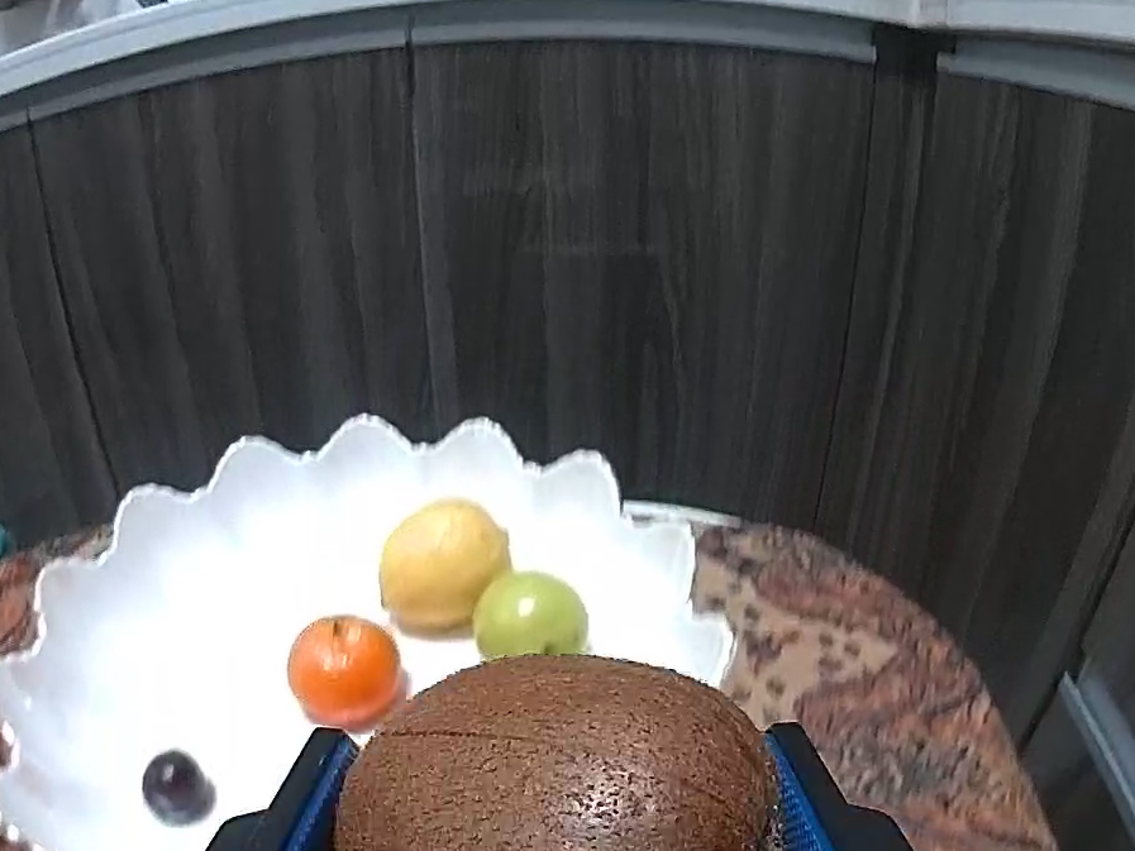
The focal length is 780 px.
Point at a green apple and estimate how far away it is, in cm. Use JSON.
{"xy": [532, 615], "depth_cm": 30.3}
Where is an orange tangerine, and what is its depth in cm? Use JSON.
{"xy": [344, 669], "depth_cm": 29.3}
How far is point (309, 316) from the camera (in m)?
0.69
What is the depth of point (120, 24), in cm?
50.3
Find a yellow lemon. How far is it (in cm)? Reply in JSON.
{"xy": [443, 564], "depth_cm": 32.7}
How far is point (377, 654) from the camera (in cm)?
29.9
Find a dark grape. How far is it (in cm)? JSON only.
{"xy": [177, 785], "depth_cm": 25.6}
